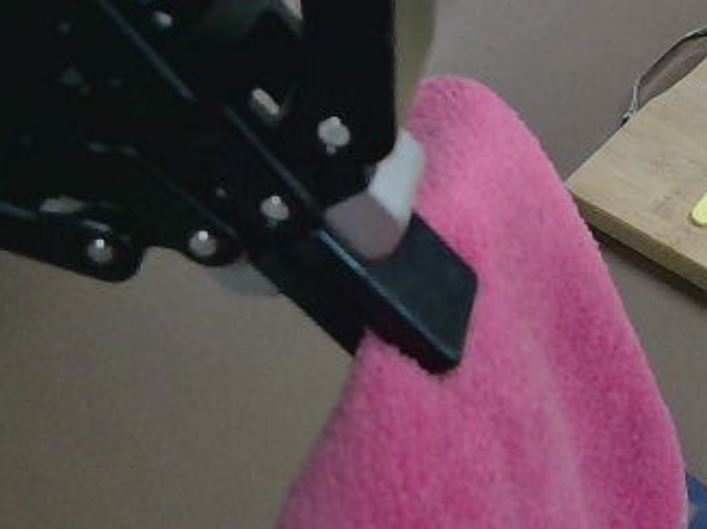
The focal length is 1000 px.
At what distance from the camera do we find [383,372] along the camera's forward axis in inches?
7.45

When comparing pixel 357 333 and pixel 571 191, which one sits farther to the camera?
pixel 571 191

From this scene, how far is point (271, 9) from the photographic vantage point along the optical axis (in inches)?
6.22

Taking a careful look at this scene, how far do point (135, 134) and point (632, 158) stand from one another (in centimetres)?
38.7

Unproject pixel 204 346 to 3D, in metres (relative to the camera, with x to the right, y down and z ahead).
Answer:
(-0.073, 0.040, 0.506)

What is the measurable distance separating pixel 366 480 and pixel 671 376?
11.30 inches

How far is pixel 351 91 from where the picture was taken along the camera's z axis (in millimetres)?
151

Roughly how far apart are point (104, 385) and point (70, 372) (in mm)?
23

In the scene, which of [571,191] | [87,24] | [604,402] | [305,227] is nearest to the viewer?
[87,24]

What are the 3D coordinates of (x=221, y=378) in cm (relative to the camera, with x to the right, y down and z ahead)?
(-6.2, 5.4, 49.2)

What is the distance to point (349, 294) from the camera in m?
0.18

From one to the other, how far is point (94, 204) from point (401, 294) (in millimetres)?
56

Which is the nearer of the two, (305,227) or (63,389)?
(305,227)

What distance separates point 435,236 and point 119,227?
2.31 inches

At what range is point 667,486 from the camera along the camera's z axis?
10.66 inches

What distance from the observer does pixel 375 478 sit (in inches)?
7.39

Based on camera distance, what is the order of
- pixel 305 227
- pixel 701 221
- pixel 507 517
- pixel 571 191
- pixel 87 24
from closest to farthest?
pixel 87 24
pixel 305 227
pixel 507 517
pixel 701 221
pixel 571 191

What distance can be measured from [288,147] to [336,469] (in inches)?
2.49

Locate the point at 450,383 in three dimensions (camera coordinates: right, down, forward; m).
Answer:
(0.019, 0.023, 0.197)

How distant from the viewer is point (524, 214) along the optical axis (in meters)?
0.23

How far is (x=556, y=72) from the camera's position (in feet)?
1.90

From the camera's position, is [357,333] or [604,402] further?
[604,402]

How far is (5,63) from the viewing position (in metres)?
0.15
